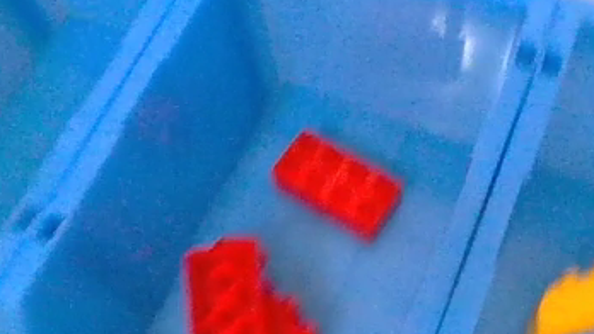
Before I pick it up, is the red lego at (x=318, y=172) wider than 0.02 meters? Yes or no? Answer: yes
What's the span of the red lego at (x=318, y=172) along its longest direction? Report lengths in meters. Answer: 0.064 meters
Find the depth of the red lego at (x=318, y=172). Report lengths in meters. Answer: 0.352 meters
